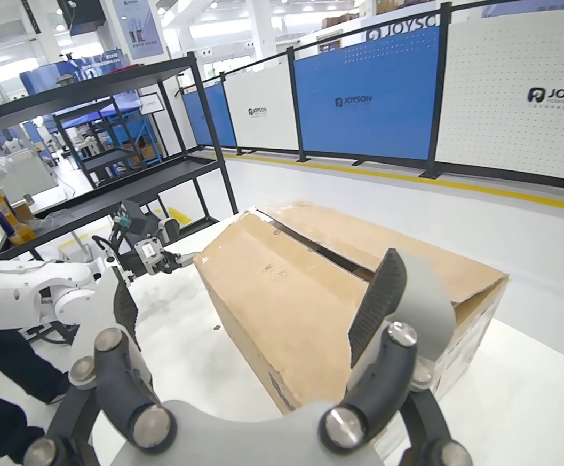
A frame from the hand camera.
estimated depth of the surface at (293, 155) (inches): 127
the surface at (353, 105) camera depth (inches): 94
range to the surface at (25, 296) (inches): 14
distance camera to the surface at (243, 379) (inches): 15
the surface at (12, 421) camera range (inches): 24
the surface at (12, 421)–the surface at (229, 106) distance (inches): 140
